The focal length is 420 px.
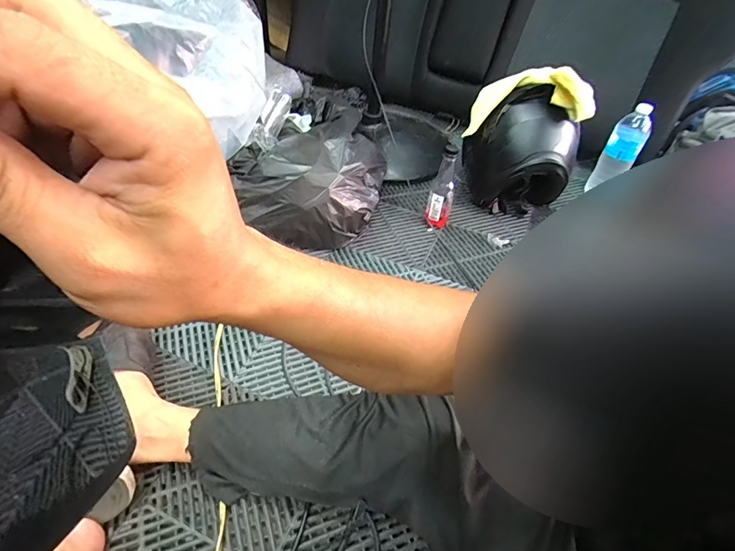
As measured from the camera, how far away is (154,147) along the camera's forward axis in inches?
4.82

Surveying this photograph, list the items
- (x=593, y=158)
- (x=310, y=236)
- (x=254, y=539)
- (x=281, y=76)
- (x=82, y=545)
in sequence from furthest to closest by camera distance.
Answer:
(x=281, y=76), (x=593, y=158), (x=310, y=236), (x=254, y=539), (x=82, y=545)

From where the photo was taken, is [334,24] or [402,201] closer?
[402,201]

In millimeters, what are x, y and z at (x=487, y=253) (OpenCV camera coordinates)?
(273, -50, 946)

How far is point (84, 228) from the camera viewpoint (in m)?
0.124

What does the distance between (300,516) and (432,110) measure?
119.1 cm

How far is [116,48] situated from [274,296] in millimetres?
108

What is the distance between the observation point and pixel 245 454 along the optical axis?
1.767ft

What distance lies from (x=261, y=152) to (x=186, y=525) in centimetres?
70.9

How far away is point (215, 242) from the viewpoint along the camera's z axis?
0.149 meters

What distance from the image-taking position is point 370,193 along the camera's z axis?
0.887 metres

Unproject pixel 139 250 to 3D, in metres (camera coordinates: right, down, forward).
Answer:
(-0.073, -0.008, 0.134)

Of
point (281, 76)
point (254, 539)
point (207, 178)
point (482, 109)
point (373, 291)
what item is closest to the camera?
point (207, 178)

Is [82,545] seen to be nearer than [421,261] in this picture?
Yes

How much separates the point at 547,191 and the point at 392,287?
86.5 cm

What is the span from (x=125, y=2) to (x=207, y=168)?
32.69 inches

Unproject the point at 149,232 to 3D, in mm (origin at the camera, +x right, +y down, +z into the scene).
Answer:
(-70, -14, 133)

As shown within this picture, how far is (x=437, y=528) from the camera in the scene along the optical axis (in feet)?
1.613

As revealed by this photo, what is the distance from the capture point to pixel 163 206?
13.1cm

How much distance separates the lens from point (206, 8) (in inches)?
33.62

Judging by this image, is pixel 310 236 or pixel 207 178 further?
pixel 310 236

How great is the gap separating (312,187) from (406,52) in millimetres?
711

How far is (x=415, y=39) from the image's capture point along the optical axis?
1.201 meters
